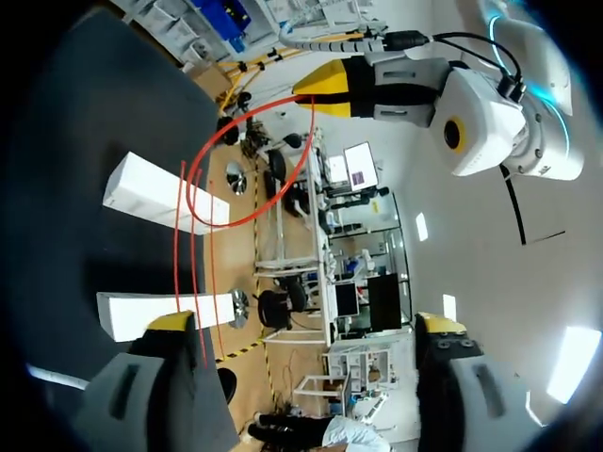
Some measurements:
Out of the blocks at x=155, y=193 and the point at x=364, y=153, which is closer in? It's the blocks at x=155, y=193.
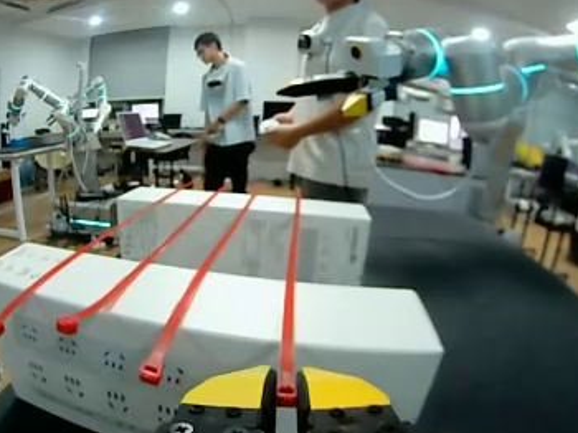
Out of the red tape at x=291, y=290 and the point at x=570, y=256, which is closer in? It's the red tape at x=291, y=290.
